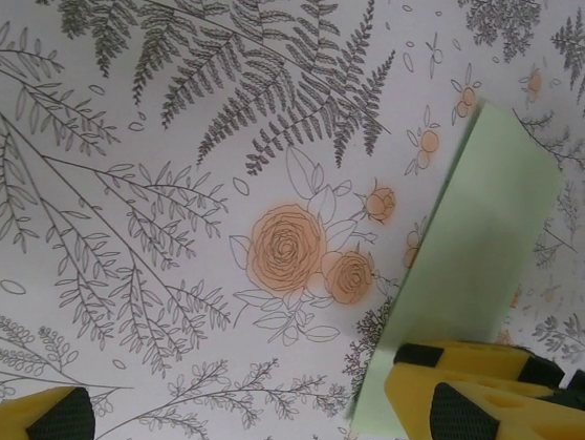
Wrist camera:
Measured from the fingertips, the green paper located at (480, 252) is 20.9 centimeters away.
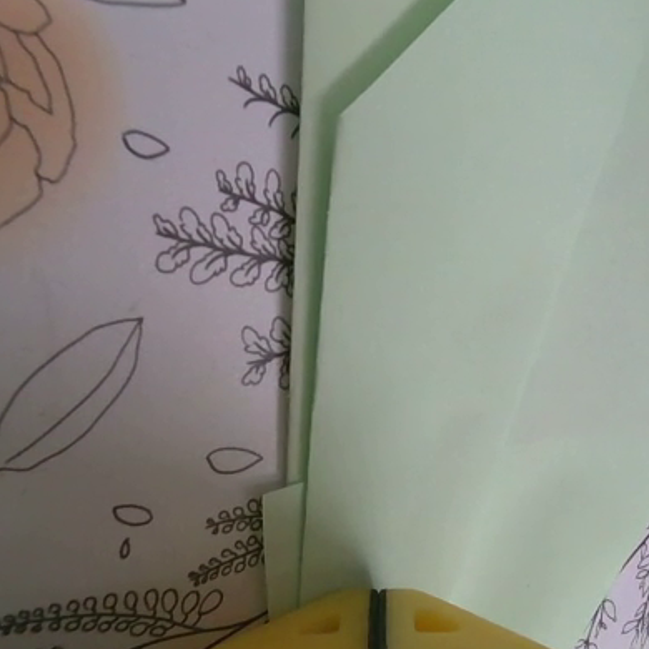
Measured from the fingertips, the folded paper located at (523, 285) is 5.5 centimeters away.
